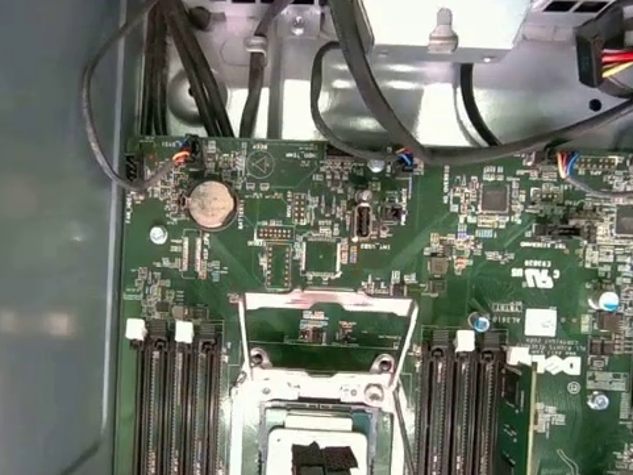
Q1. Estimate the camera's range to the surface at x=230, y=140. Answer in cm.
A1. 23.1 cm.

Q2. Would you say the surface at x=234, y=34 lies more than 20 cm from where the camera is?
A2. Yes.

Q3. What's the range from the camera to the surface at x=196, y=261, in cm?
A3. 22.8 cm.

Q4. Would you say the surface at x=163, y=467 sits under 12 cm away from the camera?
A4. No.

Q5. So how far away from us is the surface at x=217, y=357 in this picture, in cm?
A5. 22.3 cm.

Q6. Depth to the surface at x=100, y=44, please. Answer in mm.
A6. 204 mm.

